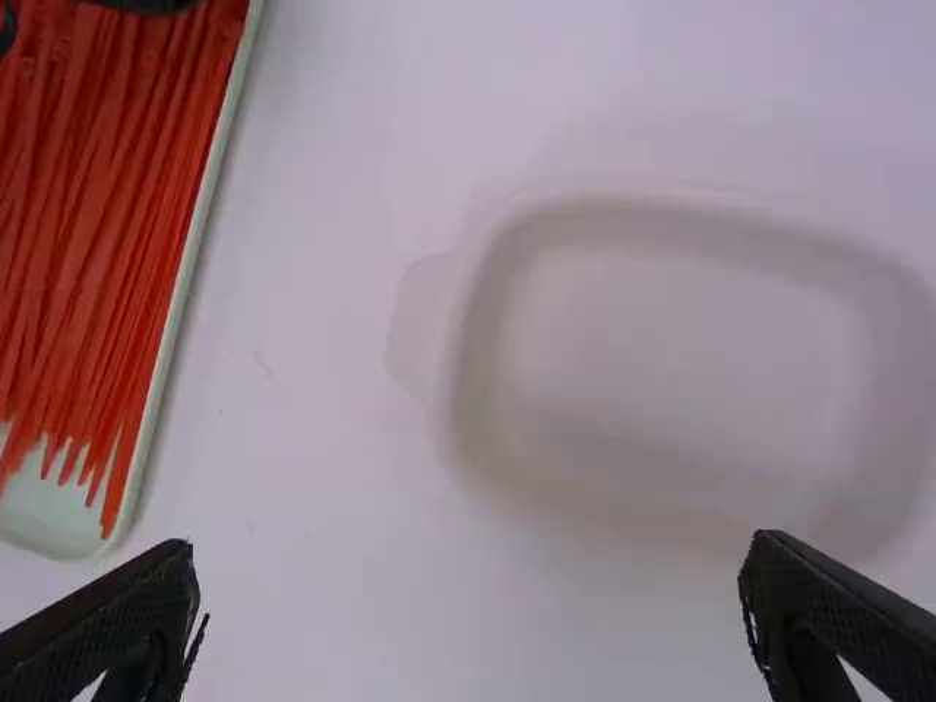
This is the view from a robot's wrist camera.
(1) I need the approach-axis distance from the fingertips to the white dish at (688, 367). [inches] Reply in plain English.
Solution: The white dish at (688, 367): 6.3 in.
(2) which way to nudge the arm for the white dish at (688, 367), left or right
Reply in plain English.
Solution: I'm going with right.
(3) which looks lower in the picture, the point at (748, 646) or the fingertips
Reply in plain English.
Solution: In the picture, the point at (748, 646) appears lower than the fingertips.
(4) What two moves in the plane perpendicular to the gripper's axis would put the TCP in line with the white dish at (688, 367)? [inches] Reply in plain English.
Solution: Move the gripper 3.8 in right and 1.7 in down.
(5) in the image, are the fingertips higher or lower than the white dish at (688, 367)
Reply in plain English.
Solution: In the image, the fingertips appear lower than the white dish at (688, 367).
